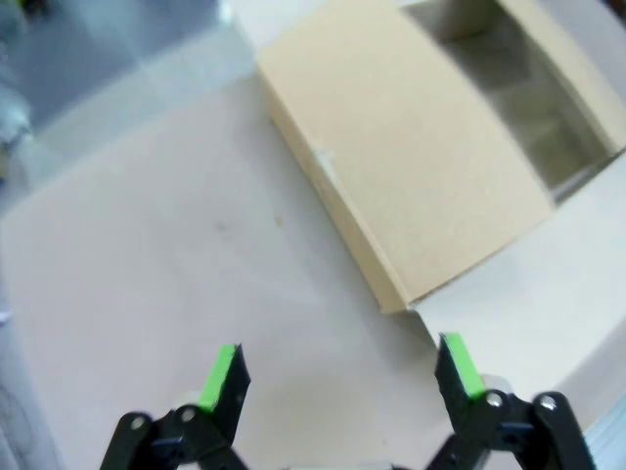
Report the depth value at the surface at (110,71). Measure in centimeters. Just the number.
141.2

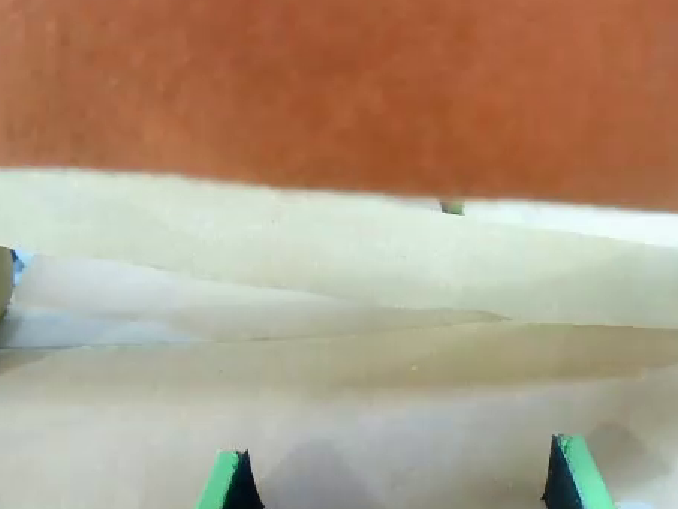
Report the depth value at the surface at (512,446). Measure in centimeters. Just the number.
15.7

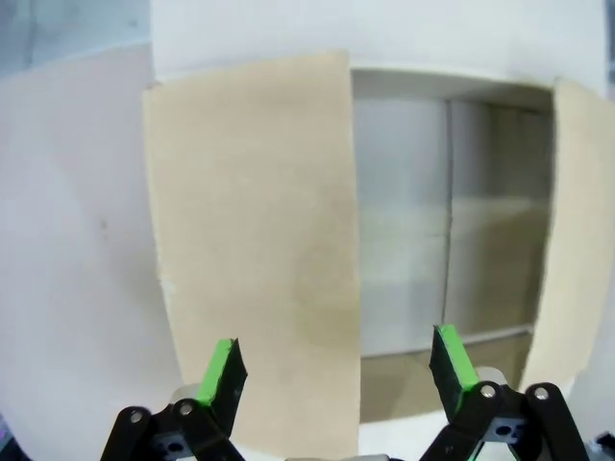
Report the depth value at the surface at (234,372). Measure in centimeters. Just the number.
12.7

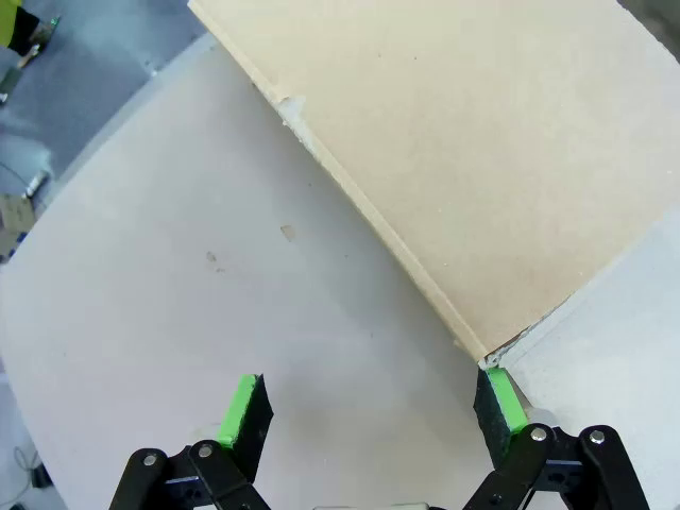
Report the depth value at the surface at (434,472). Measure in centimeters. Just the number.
22.1

